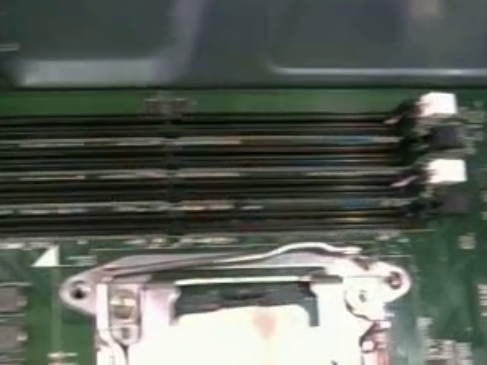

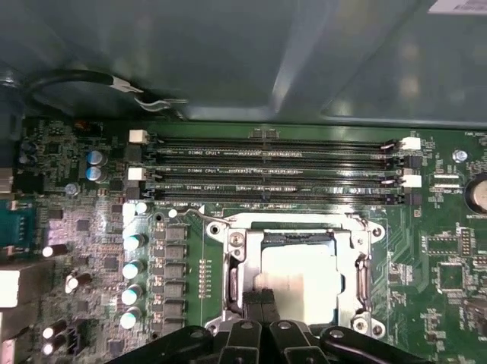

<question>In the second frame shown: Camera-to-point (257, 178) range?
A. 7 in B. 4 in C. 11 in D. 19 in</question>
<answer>A</answer>
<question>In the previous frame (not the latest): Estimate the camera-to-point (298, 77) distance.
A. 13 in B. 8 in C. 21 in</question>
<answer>B</answer>
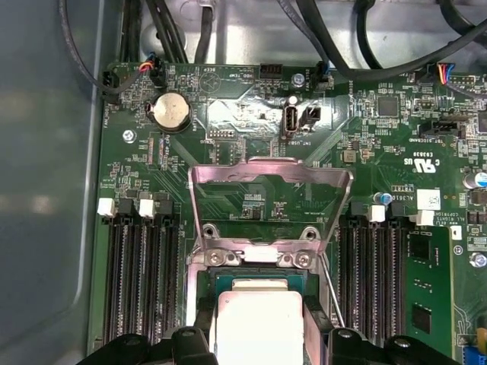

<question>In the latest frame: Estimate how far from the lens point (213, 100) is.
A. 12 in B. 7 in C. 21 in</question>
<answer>B</answer>
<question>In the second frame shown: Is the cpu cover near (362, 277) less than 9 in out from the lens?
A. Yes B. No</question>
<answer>A</answer>
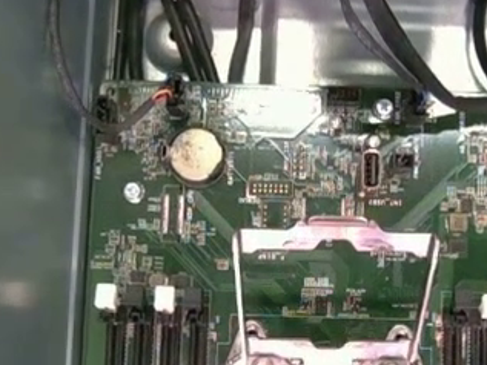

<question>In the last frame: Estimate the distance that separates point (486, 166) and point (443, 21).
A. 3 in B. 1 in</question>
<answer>A</answer>
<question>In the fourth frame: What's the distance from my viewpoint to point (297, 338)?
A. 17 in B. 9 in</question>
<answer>B</answer>
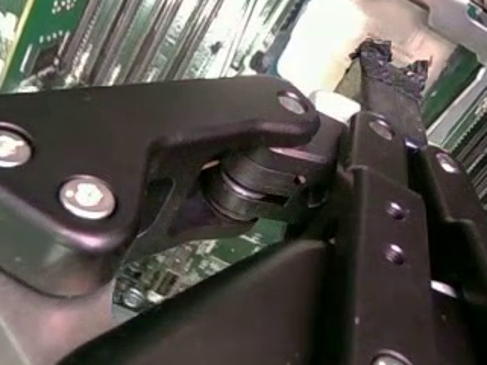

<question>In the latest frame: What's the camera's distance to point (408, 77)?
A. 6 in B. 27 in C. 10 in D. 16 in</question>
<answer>A</answer>
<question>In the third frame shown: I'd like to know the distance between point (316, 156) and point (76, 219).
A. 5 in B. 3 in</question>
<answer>A</answer>
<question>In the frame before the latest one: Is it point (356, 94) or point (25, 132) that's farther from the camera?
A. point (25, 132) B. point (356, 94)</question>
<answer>B</answer>
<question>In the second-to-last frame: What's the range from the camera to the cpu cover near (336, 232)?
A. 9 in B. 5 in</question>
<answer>A</answer>
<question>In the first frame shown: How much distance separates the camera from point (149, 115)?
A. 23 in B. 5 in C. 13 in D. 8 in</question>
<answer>D</answer>
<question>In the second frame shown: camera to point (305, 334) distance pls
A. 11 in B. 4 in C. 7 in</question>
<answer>B</answer>
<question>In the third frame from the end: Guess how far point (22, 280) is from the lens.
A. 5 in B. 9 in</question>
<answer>A</answer>
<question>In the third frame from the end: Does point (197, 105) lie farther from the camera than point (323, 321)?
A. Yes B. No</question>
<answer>A</answer>
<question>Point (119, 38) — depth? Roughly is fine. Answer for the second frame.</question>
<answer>4 in</answer>
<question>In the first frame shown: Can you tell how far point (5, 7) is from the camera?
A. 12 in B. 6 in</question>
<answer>B</answer>
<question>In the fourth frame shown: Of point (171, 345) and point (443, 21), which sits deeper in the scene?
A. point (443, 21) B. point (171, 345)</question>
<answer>A</answer>
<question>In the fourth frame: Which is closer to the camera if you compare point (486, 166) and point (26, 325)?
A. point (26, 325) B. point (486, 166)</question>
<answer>A</answer>
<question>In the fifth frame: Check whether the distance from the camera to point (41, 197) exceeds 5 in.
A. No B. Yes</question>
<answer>A</answer>
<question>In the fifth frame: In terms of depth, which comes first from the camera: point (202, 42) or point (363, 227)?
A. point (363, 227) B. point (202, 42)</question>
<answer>A</answer>
